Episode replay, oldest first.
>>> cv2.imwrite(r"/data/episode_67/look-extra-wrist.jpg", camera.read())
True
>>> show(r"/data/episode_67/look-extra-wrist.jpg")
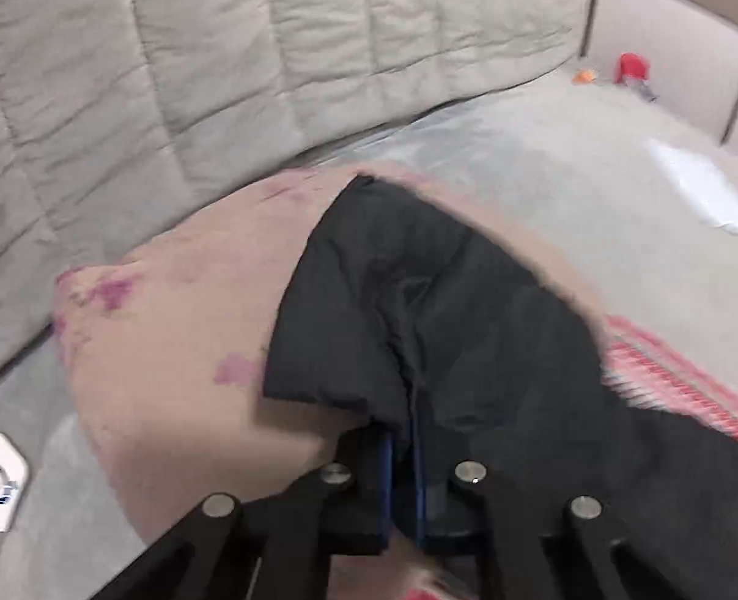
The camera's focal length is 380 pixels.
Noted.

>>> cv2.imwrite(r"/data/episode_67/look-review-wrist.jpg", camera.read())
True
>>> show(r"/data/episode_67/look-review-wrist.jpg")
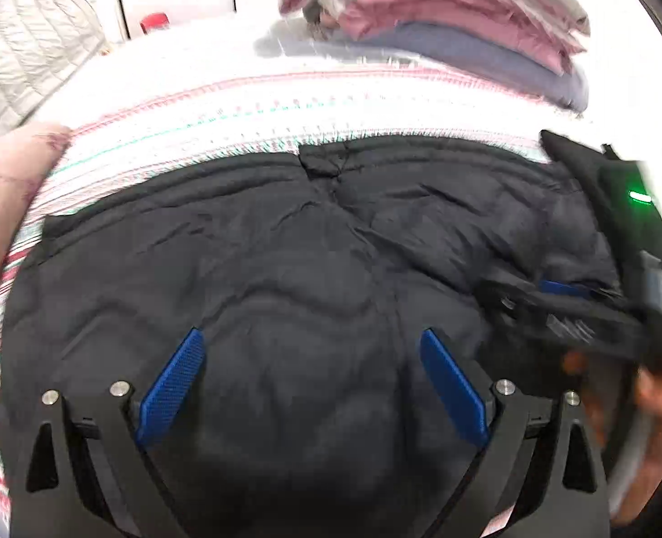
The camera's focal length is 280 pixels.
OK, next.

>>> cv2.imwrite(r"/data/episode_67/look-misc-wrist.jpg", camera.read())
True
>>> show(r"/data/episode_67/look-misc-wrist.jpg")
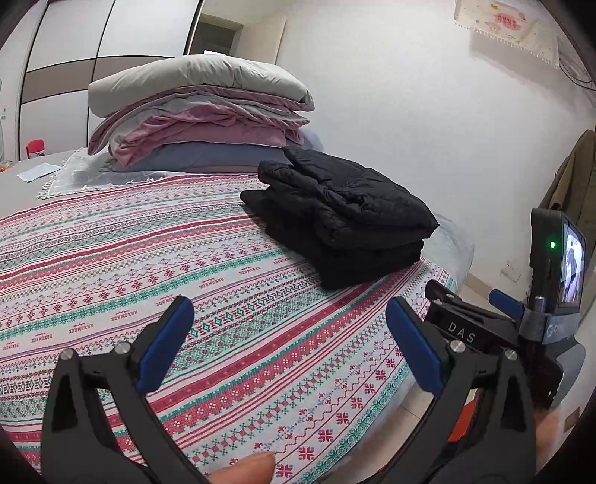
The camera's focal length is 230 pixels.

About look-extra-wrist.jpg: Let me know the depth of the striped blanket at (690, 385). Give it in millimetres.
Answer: I'd estimate 254 millimeters.
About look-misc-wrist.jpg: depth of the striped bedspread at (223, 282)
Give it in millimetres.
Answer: Roughly 339 millimeters.
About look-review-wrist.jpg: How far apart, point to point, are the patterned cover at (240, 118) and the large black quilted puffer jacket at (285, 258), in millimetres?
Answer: Approximately 246 millimeters.
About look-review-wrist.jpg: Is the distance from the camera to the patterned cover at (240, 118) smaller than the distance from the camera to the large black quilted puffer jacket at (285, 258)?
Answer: No.
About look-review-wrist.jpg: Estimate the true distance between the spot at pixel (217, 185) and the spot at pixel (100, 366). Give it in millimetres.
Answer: Estimated: 170 millimeters.
